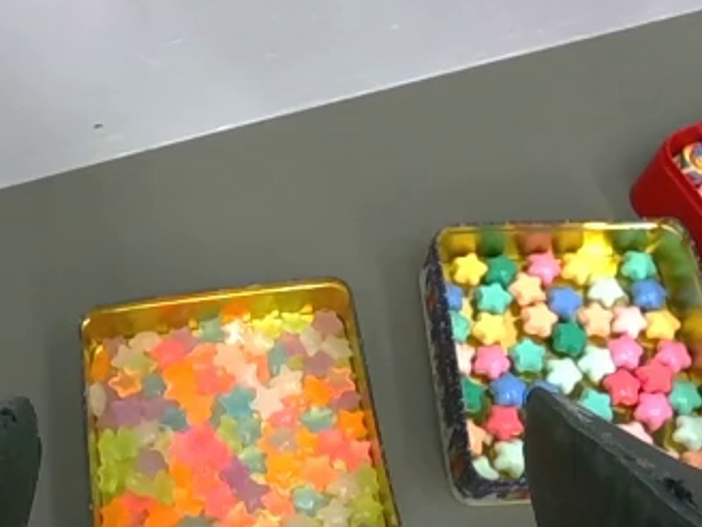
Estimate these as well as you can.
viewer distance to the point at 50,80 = 21.0 inches
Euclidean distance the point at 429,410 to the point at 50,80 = 12.9 inches
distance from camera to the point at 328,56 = 24.4 inches
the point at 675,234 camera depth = 22.6 inches
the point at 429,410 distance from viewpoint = 21.6 inches
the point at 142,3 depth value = 20.2 inches
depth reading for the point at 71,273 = 22.4 inches
